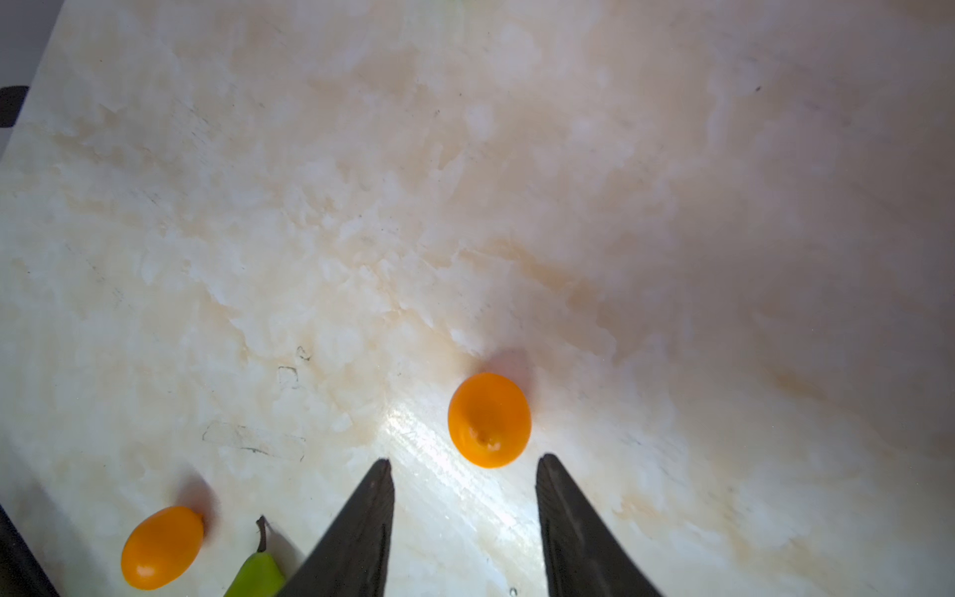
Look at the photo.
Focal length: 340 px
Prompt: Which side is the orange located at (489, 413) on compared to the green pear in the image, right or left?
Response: Right.

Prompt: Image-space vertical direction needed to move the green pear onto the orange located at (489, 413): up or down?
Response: Up.

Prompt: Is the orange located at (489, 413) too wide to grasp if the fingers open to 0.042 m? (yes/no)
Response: No.

